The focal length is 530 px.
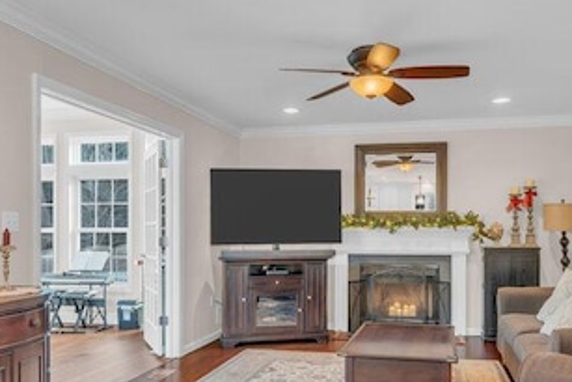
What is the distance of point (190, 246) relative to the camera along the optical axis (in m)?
5.28

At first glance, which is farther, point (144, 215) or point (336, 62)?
point (144, 215)

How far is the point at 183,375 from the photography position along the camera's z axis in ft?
14.1

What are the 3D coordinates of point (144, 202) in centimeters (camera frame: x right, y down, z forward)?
(-150, 14, 576)

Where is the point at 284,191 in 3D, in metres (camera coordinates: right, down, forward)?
(-0.01, 0.02, 5.76)

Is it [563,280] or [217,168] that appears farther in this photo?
[217,168]

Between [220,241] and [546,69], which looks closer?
[546,69]

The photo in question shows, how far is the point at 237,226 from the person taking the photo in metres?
5.62

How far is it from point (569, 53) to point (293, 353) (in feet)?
11.2

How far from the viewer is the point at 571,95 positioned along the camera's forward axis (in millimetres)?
4759

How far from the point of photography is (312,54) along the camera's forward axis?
378cm

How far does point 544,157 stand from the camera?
560 centimetres

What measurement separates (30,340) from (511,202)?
4777 millimetres

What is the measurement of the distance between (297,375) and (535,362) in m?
2.37

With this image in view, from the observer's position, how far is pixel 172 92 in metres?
4.79

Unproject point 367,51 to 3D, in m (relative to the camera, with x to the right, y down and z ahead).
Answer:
(0.50, -0.82, 3.19)

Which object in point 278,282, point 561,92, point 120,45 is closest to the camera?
point 120,45

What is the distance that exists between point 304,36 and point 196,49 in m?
0.79

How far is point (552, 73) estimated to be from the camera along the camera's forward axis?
4119 millimetres

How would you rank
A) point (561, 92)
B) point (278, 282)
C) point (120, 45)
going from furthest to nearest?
point (278, 282) → point (561, 92) → point (120, 45)

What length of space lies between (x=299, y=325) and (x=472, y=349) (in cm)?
177

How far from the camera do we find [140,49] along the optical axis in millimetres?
3750

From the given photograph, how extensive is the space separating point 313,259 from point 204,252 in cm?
117
